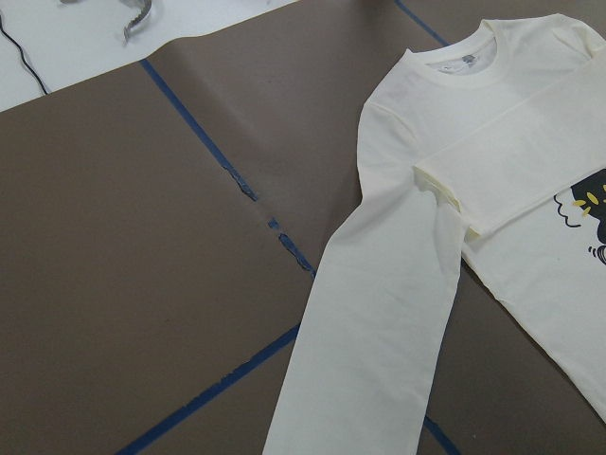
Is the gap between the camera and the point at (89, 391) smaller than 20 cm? no
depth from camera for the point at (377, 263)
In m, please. 0.470 m
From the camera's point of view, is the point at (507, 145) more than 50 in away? no
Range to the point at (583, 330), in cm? 46.2 cm
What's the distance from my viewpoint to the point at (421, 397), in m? 0.409 m
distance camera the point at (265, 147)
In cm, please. 52.5 cm
